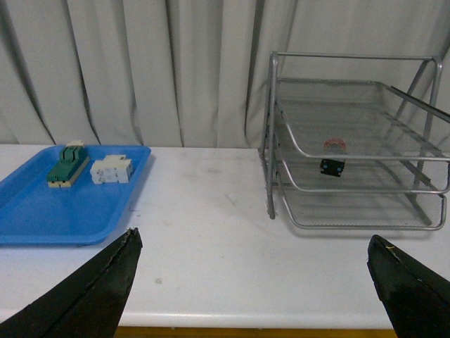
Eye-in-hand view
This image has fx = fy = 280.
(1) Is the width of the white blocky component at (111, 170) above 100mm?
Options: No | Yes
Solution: No
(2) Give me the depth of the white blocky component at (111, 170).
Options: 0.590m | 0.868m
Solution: 0.590m
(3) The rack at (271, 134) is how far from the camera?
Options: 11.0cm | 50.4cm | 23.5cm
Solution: 50.4cm
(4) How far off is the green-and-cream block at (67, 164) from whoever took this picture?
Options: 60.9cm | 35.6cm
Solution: 60.9cm
